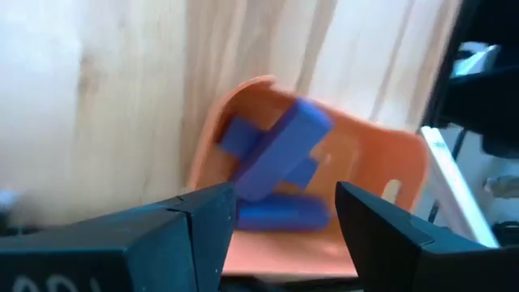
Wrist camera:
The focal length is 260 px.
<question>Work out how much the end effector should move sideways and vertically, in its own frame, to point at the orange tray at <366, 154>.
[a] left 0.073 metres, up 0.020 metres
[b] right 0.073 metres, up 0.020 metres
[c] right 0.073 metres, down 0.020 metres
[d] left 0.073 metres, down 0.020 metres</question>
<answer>c</answer>
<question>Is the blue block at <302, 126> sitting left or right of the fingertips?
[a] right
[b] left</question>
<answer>a</answer>
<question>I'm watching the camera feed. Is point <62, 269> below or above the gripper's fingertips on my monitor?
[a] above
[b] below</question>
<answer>b</answer>
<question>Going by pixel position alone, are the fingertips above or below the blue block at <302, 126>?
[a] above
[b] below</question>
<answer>b</answer>
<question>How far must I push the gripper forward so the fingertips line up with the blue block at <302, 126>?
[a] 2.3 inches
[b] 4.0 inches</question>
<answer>a</answer>
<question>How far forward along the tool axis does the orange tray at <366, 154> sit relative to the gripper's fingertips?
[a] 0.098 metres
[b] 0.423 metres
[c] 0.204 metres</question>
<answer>a</answer>
